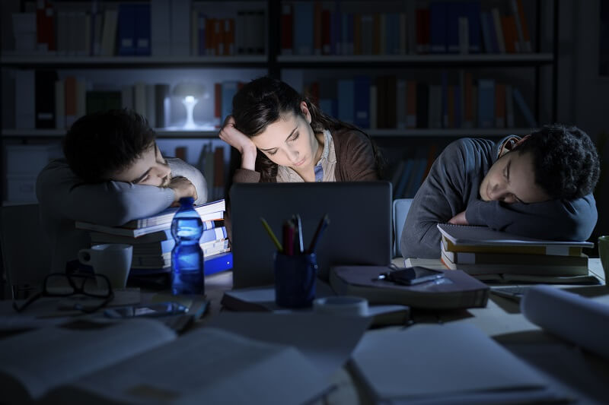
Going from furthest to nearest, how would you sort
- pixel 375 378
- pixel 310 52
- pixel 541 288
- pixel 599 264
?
pixel 310 52 > pixel 599 264 > pixel 541 288 > pixel 375 378

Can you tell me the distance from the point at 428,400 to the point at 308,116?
1.64m

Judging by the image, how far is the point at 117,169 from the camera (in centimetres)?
123

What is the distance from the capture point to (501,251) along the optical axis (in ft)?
3.56

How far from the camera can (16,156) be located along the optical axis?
315 centimetres

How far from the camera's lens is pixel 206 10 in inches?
134

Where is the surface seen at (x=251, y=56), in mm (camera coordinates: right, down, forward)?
(-288, -795, 3129)

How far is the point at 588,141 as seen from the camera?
1335mm

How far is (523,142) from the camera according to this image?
1.42 meters

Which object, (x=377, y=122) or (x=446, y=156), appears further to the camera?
(x=377, y=122)

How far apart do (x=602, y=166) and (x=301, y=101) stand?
6.36 feet

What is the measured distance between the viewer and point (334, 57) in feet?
10.1

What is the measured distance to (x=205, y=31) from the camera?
10.3 ft

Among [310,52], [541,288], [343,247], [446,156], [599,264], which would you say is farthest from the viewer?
[310,52]

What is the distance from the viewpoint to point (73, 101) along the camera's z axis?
3.19 m

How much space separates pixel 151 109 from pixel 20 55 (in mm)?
758

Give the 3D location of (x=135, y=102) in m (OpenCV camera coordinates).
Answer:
(-0.95, -0.56, 3.22)

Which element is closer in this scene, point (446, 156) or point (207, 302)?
point (207, 302)

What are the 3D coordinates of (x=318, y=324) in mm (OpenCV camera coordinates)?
(18, 155, 731)

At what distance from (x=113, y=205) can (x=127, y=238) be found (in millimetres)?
88

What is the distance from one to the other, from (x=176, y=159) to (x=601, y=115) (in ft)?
8.65

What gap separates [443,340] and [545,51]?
121 inches
